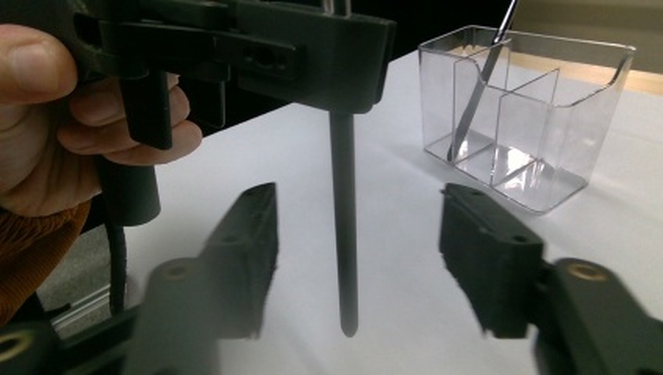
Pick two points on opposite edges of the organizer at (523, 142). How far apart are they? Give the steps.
Physical size ~ 12.2 cm
Opposite edges: (508, 195), (529, 32)
Size in the image = sqrt((529 - 508)**2 + (195 - 32)**2) = 164 px
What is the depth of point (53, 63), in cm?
9.4
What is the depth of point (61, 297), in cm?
133.6
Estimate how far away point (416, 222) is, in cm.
26.0
